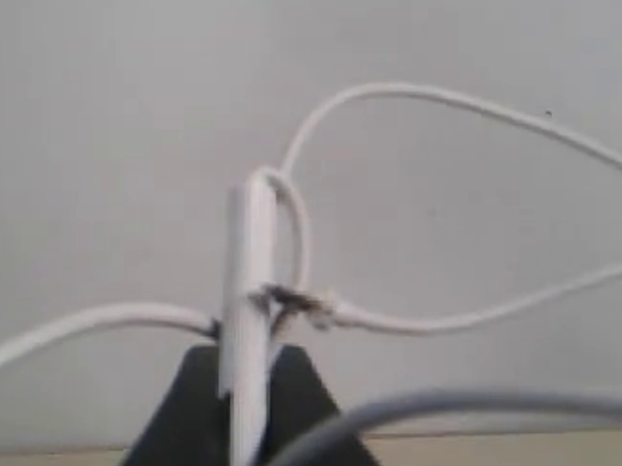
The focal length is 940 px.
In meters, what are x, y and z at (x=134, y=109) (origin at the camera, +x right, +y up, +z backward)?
(-0.094, 0.066, -0.490)

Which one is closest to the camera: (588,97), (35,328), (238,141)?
(588,97)

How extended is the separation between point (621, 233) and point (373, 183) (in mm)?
117

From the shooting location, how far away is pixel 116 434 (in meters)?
0.61

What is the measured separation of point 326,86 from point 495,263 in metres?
0.12

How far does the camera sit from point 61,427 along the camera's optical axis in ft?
2.03

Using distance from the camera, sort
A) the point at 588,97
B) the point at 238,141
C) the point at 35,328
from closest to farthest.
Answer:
the point at 588,97 < the point at 238,141 < the point at 35,328

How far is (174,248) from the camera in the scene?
52.7cm

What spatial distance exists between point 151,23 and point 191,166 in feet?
0.26

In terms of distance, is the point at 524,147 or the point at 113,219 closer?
the point at 524,147

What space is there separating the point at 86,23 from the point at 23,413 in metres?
0.28

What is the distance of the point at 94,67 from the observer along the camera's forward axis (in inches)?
19.08

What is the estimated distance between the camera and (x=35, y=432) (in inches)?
24.74

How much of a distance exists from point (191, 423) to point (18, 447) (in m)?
0.59

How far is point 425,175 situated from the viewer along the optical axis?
0.46m

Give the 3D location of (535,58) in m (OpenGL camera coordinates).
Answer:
(0.099, 0.078, -0.421)

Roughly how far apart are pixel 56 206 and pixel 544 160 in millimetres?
272

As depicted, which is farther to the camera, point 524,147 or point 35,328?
point 35,328

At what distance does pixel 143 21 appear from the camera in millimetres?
464

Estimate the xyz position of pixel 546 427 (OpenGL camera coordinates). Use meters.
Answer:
(0.123, -0.101, -0.517)

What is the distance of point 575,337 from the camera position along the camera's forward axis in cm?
48.4

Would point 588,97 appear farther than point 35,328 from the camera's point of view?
No

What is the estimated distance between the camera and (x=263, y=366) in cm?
11.0
